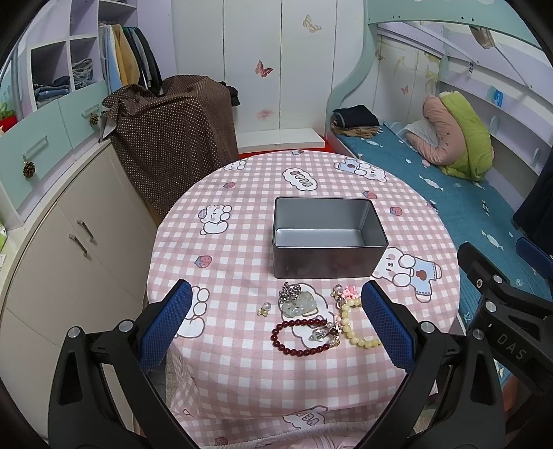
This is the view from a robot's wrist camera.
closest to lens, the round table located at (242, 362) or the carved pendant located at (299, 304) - The round table
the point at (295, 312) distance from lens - 244 millimeters
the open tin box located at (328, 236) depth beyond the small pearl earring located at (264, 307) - 88 millimeters
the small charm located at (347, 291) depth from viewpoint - 254 millimeters
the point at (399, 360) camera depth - 60 millimeters
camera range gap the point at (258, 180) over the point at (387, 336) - 386 millimeters
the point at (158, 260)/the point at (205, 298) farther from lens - The point at (158, 260)
